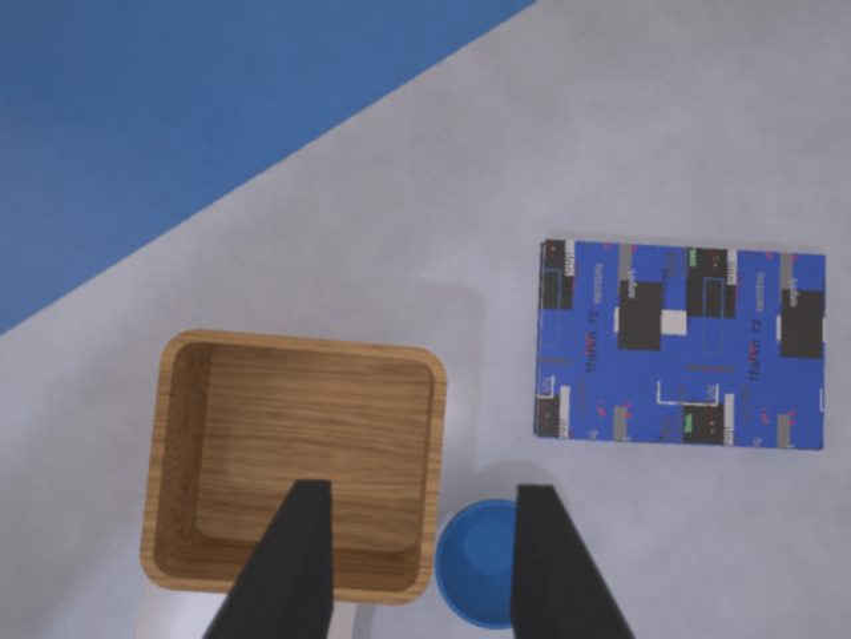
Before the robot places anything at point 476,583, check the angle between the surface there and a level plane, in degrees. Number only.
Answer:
47
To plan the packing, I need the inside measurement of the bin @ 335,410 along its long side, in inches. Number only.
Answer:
6
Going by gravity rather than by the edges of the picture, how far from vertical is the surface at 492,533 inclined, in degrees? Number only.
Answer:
90
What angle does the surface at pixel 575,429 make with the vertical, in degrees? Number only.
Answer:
90
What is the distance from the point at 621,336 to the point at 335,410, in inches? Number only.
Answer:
8
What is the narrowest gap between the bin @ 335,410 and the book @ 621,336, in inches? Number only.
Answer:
3
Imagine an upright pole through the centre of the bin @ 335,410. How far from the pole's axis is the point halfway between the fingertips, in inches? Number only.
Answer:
3
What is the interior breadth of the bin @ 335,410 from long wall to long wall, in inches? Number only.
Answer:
5
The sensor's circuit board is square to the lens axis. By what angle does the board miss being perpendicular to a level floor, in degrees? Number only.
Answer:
86
